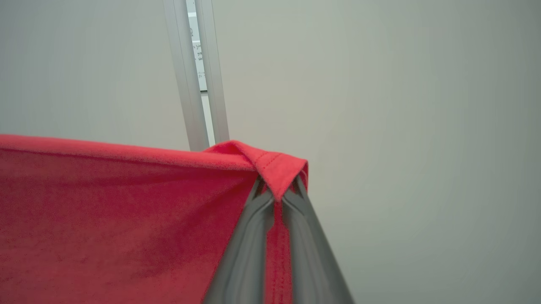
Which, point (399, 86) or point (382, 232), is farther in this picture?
point (382, 232)

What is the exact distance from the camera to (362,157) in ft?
1.511

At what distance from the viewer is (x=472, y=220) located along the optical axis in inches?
20.30

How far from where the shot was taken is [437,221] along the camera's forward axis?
1.681 ft

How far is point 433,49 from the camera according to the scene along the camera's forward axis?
0.408 m

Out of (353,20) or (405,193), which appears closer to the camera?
(353,20)

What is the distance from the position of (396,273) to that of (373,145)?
367mm

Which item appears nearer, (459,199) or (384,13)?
(384,13)

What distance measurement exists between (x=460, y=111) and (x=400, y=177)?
0.191 m

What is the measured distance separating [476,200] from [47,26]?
1004 mm

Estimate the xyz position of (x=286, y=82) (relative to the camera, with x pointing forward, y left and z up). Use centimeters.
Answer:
(41.5, -3.2, 13.7)

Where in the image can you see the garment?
(105,219)

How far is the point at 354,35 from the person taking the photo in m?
0.397

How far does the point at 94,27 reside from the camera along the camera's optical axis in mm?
368

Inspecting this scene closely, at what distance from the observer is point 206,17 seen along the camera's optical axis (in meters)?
0.380

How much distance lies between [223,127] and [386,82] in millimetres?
346

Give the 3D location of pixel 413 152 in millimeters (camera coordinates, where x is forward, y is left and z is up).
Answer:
(463, -323, -2)

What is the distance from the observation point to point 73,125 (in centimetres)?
40.7
